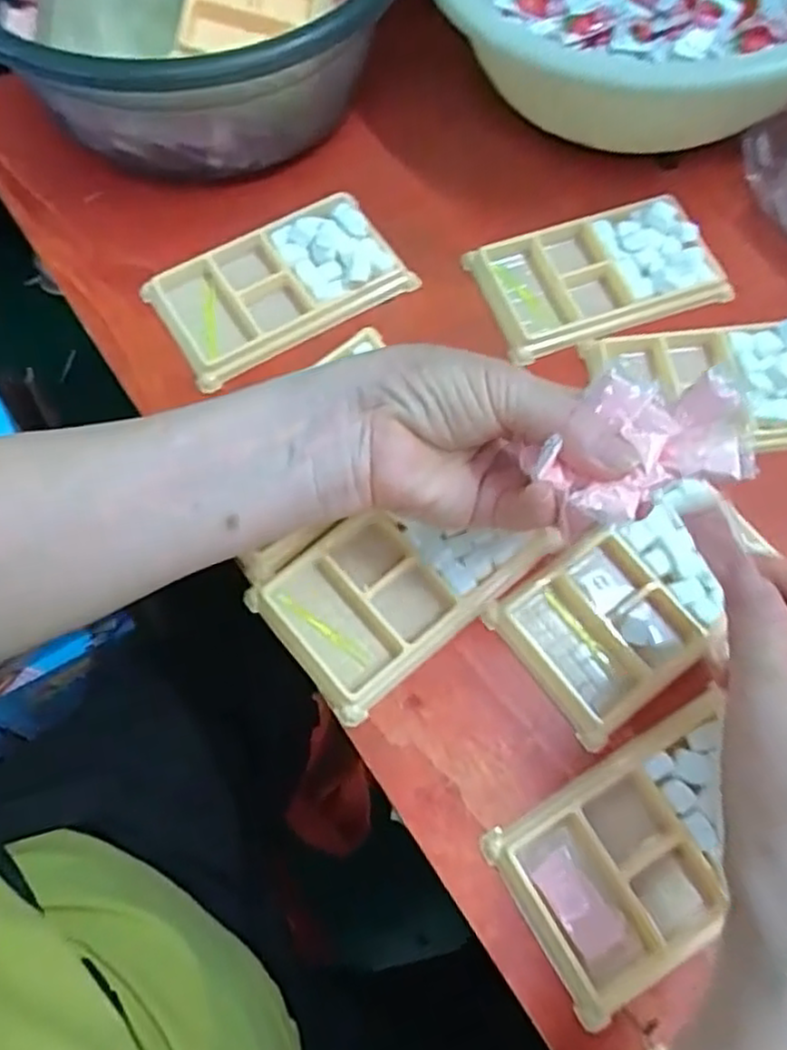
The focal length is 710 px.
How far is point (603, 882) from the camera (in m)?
0.295
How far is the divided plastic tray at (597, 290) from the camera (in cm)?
41.0
